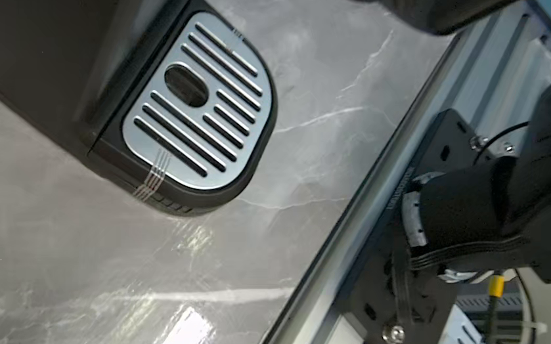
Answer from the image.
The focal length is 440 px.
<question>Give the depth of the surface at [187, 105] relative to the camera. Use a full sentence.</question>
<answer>The distance between the camera and the surface at [187, 105] comes out to 24.6 cm.</answer>
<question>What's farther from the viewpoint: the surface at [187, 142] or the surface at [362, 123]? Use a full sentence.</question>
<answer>Of the pair the surface at [187, 142] and the surface at [362, 123], the one farther out is the surface at [362, 123].</answer>
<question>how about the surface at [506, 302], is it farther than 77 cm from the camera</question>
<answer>no</answer>
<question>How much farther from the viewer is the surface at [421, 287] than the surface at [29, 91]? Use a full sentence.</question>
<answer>The distance from the camera to the surface at [421, 287] minus the distance to the surface at [29, 91] comes out to 13.4 cm.</answer>
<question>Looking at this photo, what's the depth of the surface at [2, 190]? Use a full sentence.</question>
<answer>From the viewpoint of this photo, the surface at [2, 190] is 19.2 cm away.</answer>
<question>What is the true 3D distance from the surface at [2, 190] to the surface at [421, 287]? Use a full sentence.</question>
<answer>Going straight from the surface at [2, 190] to the surface at [421, 287] covers 26.2 cm.</answer>
